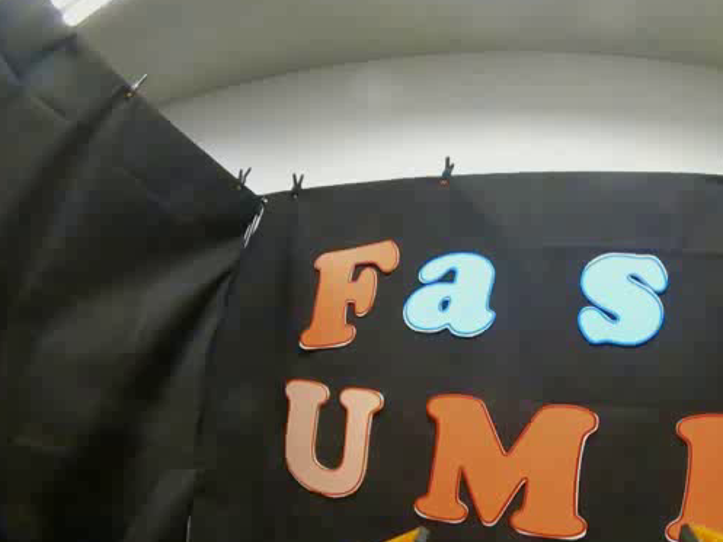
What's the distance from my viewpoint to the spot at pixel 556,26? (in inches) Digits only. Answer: 84.6
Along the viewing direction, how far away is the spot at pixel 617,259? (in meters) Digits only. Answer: 0.900
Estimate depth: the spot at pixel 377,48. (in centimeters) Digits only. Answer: 274.2
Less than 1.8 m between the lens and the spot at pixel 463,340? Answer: yes
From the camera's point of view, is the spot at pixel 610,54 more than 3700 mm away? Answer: no
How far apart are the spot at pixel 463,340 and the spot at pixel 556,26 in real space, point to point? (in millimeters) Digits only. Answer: 2188
